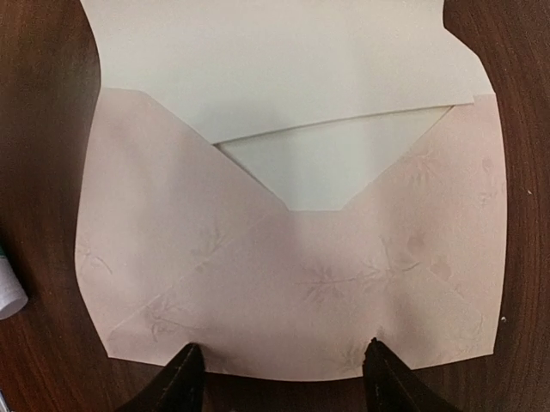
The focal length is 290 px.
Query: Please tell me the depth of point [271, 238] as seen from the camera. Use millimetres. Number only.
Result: 94
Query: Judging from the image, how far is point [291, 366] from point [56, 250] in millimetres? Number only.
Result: 104
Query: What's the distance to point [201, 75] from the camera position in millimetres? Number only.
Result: 95
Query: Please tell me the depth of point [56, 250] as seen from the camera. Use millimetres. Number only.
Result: 95
